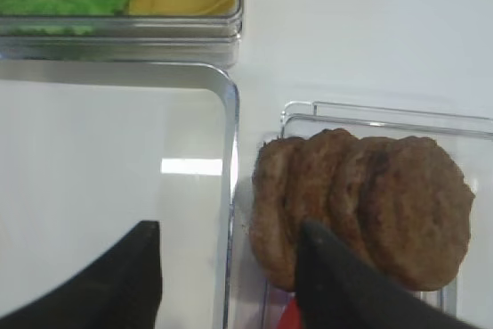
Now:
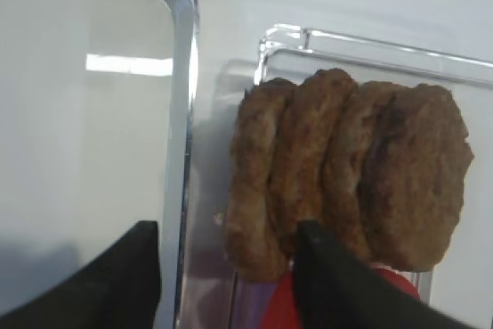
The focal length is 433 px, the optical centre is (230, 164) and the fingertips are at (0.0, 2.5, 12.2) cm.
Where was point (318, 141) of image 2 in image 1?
[321, 176]
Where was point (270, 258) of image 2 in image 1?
[287, 262]
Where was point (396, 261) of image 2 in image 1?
[400, 275]
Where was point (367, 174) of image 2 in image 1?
[363, 200]
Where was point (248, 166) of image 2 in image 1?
[264, 189]
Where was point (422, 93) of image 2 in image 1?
[406, 140]
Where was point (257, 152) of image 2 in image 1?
[270, 179]
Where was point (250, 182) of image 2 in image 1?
[264, 199]
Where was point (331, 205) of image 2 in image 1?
[336, 225]
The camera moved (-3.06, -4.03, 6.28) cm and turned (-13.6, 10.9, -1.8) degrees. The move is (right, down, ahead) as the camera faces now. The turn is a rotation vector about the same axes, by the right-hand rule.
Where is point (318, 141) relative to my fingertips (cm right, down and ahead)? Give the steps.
Match in image 1: (321, 176)
Lens distortion: small
Corrected for the turn = (321, 176) rotated by (13.6, -10.9, 1.8) degrees = (239, 74)
Disparity in x = 239 - 318 = -79 px
Pixels from centre = 239 - 230 = 9 px
Depth = (focal length * move right - pixels from centre * move ahead) / disparity = (433 * (-3.06) - 9 * 6.28) / (-79) = (-1324.98 - 56.52) / (-79) = -1381.5 / (-79) = 17.5 cm
Right of the camera = (x - centre x) * depth / focal length = (318 - 230) * 17.5 / 433 = 3.6 cm
Down from the camera = (y - centre y) * depth / focal length = (141 - 164) * 17.5 / 433 = -0.9 cm
From the fingertips = (right, down, depth) - fingertips = (3.6, -0.9, 17.5) - (0.0, 2.5, 12.2) = (3.6, -3.4, 5.3) cm
Between the fingers? no
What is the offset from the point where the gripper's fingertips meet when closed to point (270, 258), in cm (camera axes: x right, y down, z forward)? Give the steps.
Match in image 1: (287, 262)
Lens distortion: small
Corrected for the turn = (287, 262) rotated by (13.6, -10.9, 1.8) degrees = (202, 157)
Disparity in y = 157 - 258 = -101 px
Pixels from centre = 157 - 164 = -7 px
Depth = (focal length * move down - pixels from centre * move ahead) / disparity = (433 * (-4.03) - (-7) * 6.28) / (-101) = (-1744.99 - (-43.96)) / (-101) = -1701.03 / (-101) = 16.8 cm
Right of the camera = (x - centre x) * depth / focal length = (270 - 230) * 16.8 / 433 = 1.6 cm
Down from the camera = (y - centre y) * depth / focal length = (258 - 164) * 16.8 / 433 = 3.6 cm
From the fingertips = (right, down, depth) - fingertips = (1.6, 3.6, 16.8) - (0.0, 2.5, 12.2) = (1.6, 1.1, 4.6) cm
Between the fingers? no
